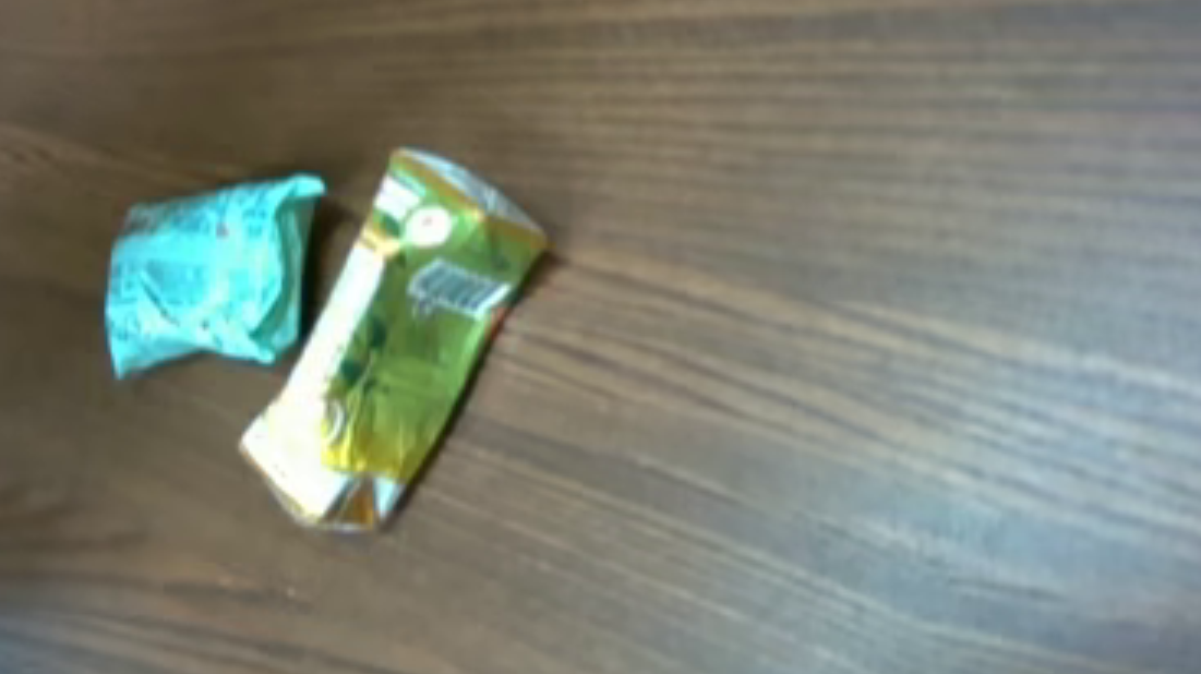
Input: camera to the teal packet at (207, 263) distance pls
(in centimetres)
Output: Roughly 42.3 centimetres
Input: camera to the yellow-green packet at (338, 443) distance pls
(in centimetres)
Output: Roughly 36.9 centimetres
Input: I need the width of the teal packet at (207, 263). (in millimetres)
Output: Roughly 65 millimetres
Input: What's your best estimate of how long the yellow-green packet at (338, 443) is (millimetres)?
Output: Roughly 133 millimetres
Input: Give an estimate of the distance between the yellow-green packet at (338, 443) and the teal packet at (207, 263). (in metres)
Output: Roughly 0.108 metres
